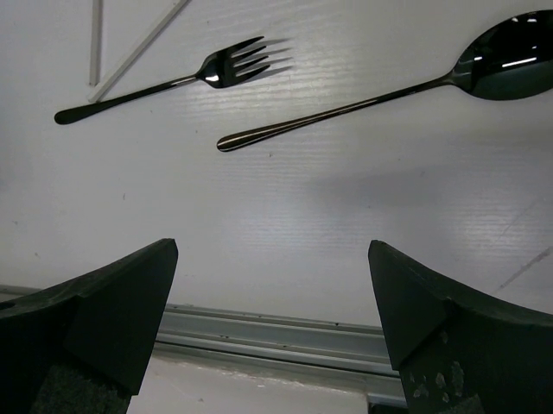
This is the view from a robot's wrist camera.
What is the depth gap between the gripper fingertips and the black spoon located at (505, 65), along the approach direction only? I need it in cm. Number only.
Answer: 8
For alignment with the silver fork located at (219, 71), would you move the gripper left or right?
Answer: left
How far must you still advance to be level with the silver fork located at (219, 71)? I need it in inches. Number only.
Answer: 5
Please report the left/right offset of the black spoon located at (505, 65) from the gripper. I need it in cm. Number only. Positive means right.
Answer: 11
